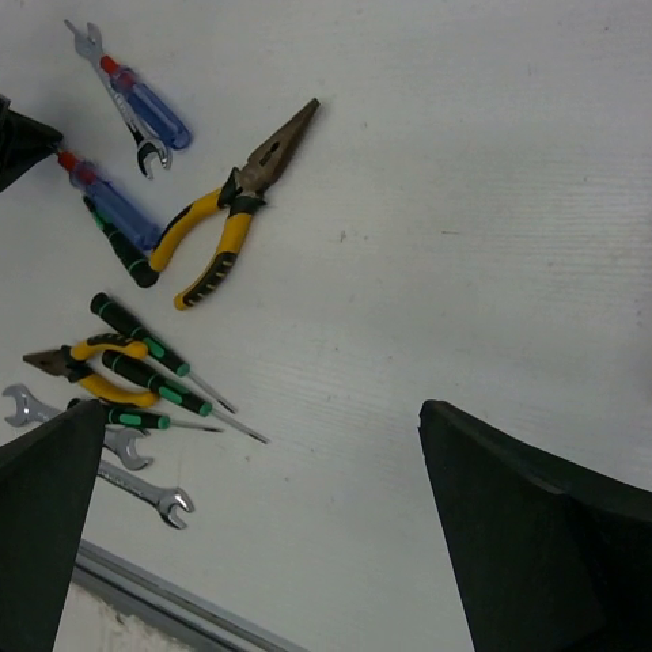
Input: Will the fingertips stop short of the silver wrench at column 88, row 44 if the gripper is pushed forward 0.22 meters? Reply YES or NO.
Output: YES
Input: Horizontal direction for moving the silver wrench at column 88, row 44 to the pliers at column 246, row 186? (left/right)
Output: right
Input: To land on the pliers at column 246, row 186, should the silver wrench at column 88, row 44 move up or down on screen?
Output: down
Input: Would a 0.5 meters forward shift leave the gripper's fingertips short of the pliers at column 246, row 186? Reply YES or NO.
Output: NO
